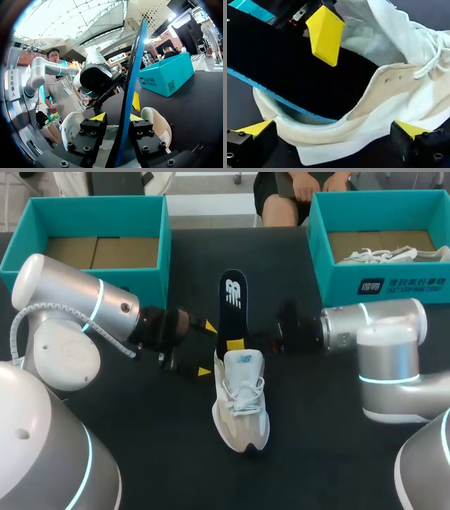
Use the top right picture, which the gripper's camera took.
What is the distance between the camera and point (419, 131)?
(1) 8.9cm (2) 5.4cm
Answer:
1
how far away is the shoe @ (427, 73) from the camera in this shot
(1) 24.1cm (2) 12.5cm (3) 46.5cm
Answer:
2
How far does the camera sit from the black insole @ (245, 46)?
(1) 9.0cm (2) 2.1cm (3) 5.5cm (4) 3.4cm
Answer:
1
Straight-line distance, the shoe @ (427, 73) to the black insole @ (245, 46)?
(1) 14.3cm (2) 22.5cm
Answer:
1
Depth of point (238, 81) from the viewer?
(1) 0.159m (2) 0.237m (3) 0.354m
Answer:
3
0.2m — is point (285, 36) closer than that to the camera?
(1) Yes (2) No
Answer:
1
